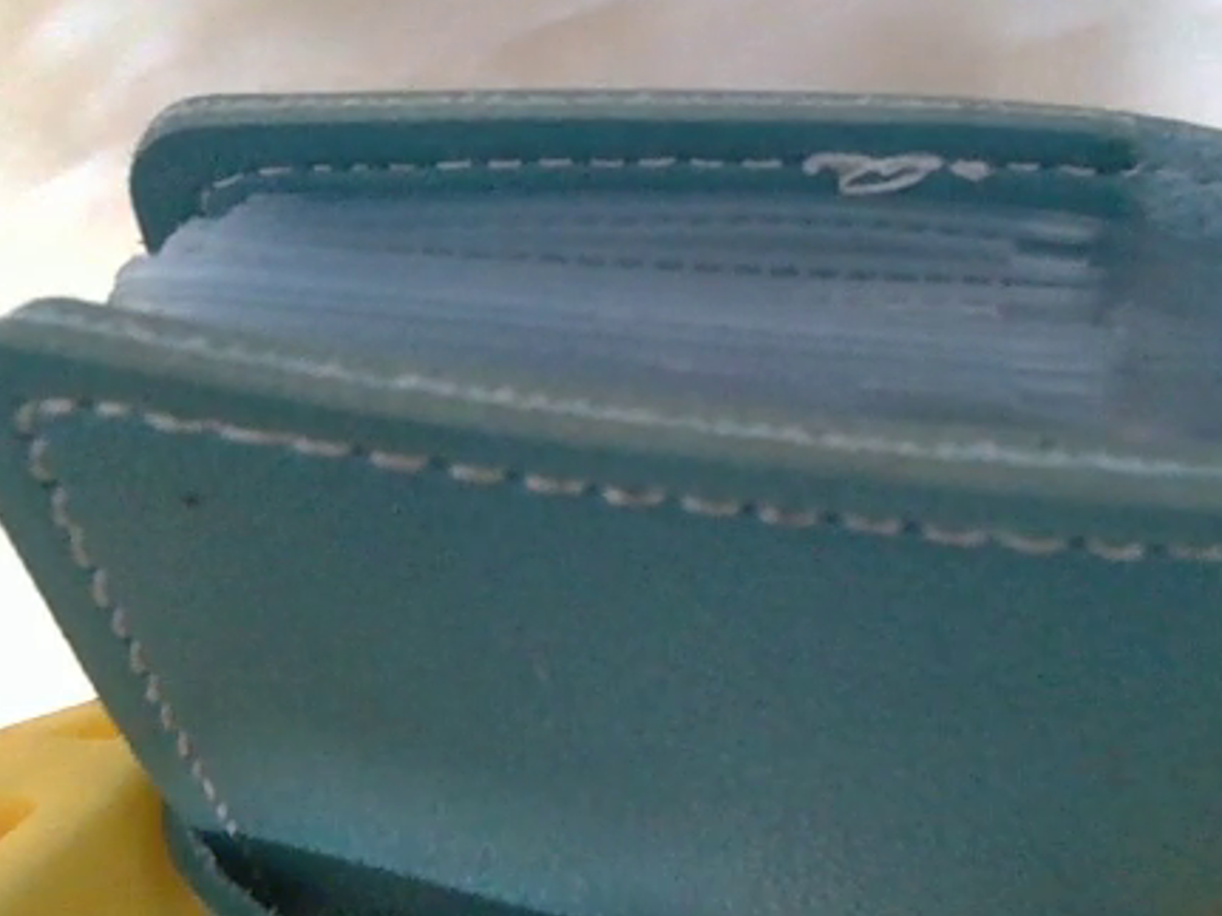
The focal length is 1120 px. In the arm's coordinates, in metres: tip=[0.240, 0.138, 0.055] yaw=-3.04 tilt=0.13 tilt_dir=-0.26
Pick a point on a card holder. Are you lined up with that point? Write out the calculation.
Card holder: at (599, 528)
Going straight down, the gripper lands at: (749, 427)
Error right in the picture ≈ -0.001 m
Error up in the picture ≈ 0.042 m (measured in the arm's xy plane; from this camera angle, the point appears below the landing spot)
Picture right, in the arm's axes = (cos(yaw), sin(yaw)) = (cos(-3.04), sin(-3.04)) = (-0.995, -0.101)
Picture up, in the arm's axes = (-sin(yaw), cos(yaw)) = (0.101, -0.995)
Move = error right * picture right + error up * picture up = -0.001 * (-0.995, -0.101) + 0.042 * (0.101, -0.995) = (0.005, -0.042) m
New position = tip + move = (0.240, 0.138) + (0.005, -0.042) = (0.245, 0.096) m
Length of the move = sqrt(0.005^2 + (-0.042)^2) = 0.042 m
Lined up (within 0.02 m)? 0.042 >= 0.02, so no
